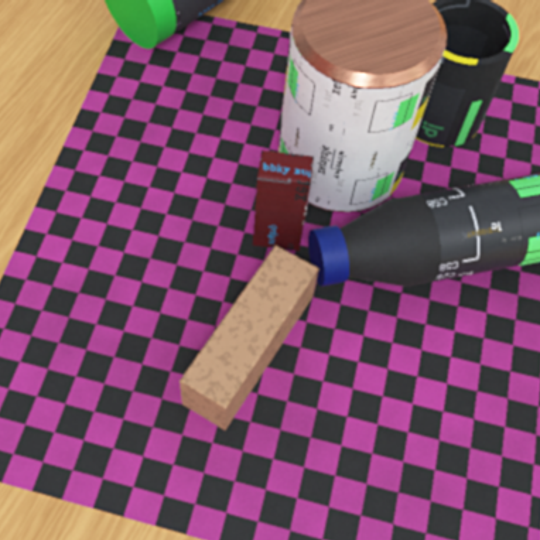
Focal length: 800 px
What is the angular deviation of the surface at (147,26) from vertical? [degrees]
0
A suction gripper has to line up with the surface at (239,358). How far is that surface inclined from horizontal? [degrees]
0
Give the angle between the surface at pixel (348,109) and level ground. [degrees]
90
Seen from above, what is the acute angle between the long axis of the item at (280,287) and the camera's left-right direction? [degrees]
59
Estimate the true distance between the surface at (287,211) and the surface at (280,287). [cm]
4
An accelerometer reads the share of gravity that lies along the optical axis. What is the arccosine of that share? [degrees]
30
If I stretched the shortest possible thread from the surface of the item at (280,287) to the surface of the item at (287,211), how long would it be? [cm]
2
